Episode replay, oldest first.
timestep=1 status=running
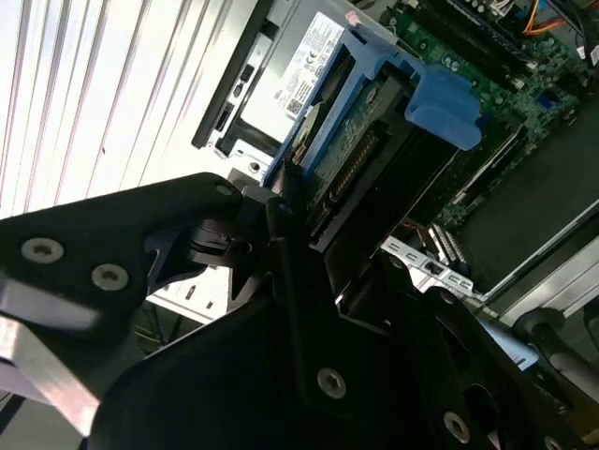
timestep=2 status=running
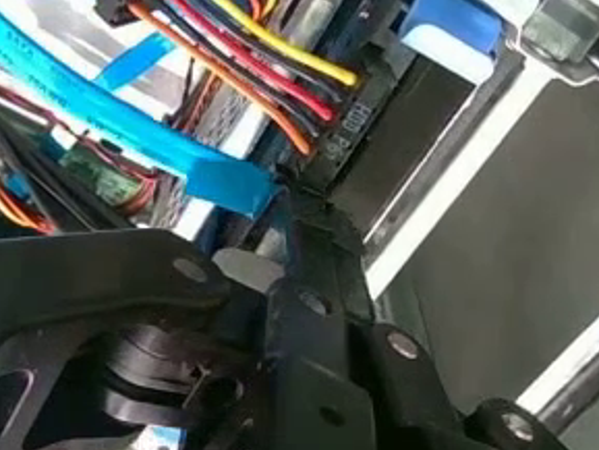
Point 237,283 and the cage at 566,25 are 75 mm apart.
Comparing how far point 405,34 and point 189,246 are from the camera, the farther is point 405,34.
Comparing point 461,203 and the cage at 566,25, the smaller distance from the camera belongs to the cage at 566,25.
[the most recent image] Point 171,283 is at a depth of 107 mm.
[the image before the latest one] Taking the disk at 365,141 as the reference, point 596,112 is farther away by 286 mm.
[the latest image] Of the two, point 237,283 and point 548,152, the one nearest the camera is point 237,283.
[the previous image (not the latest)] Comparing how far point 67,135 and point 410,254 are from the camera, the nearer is point 410,254.
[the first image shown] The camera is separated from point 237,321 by 75 mm.
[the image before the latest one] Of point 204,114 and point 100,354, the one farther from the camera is point 204,114.
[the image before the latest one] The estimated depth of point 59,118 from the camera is 488 mm.
